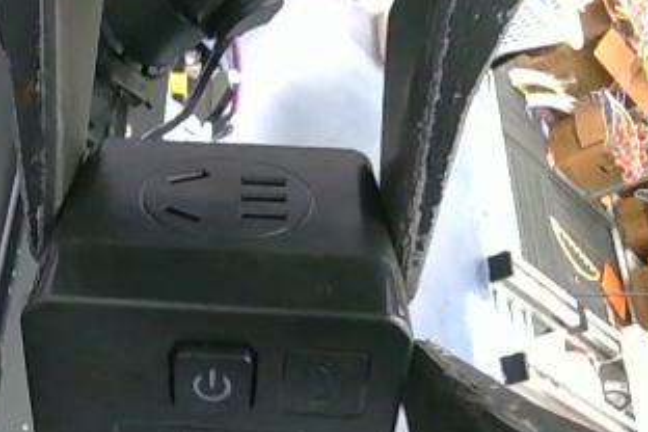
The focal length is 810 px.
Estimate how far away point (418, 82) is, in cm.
13.3
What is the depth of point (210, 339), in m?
0.121
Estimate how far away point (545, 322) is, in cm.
86.1
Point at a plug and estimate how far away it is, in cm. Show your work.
Position in the image: (219, 329)
Opposite edges: (26, 345), (406, 364)
Span in pixels = sqrt((406 - 26)^2 + (364 - 345)^2) = 380 px
Actual span: about 5.7 cm
Distance = focal length * actual span / span in pixels = 810 * 5.7 / 380 = 12.2 cm
